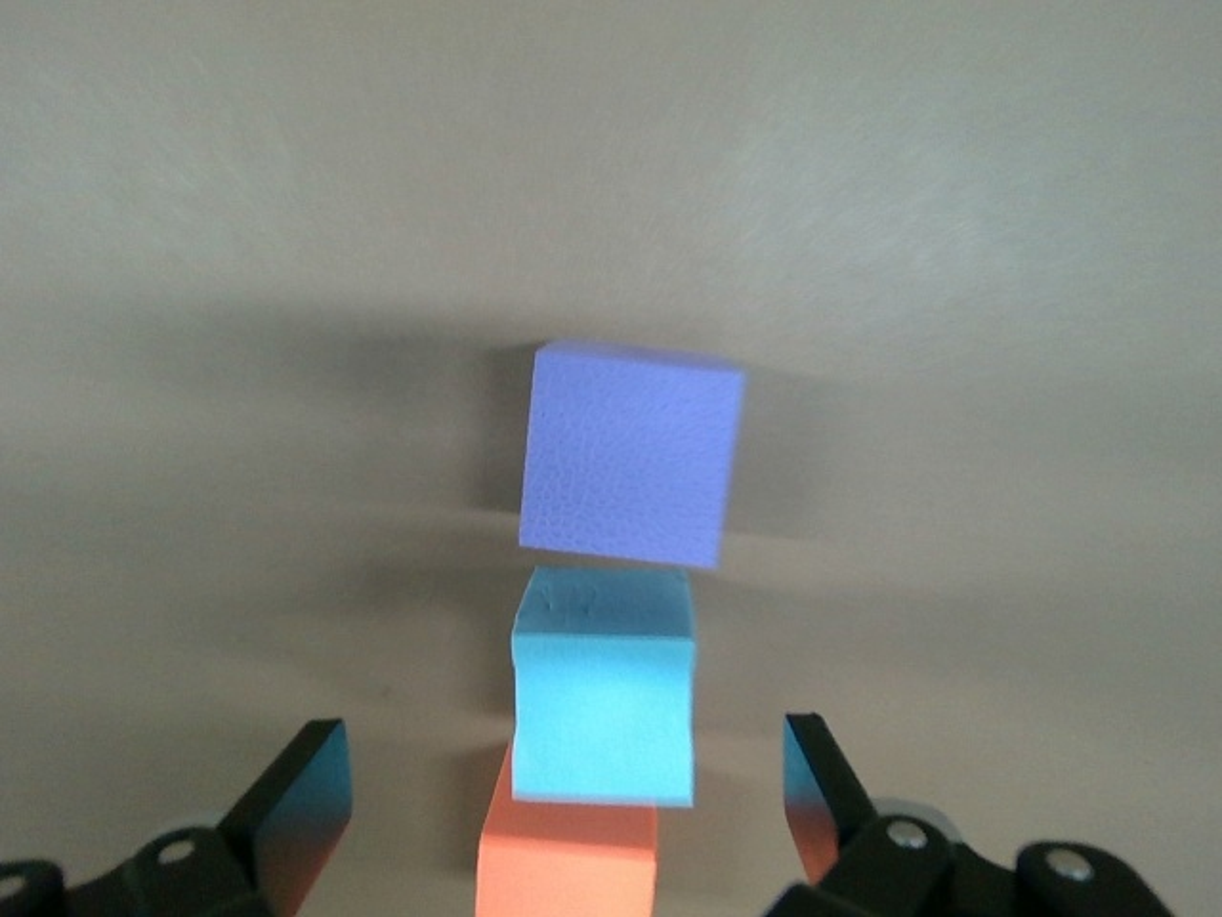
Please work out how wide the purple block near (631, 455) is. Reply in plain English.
That'd be about 6.1 cm.
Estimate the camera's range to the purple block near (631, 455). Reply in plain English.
22.1 cm.
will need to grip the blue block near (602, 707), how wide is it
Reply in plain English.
I'd put it at 5.4 cm.
